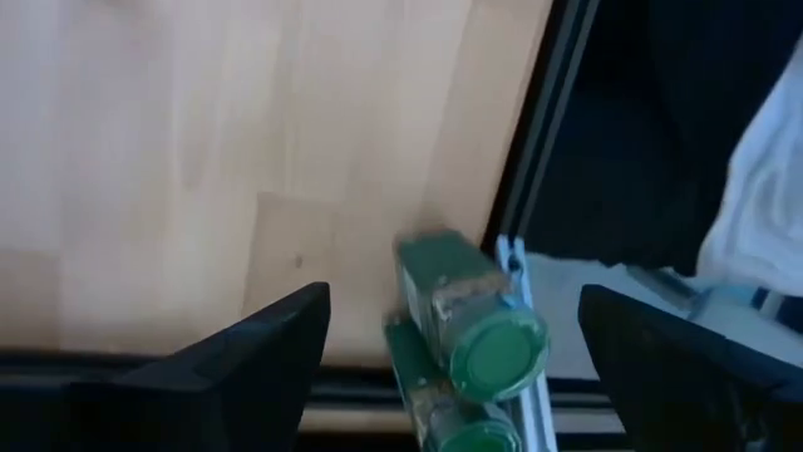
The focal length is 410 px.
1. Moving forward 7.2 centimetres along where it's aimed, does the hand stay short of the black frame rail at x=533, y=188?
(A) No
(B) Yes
(B)
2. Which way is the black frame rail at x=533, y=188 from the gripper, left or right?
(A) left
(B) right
(B)
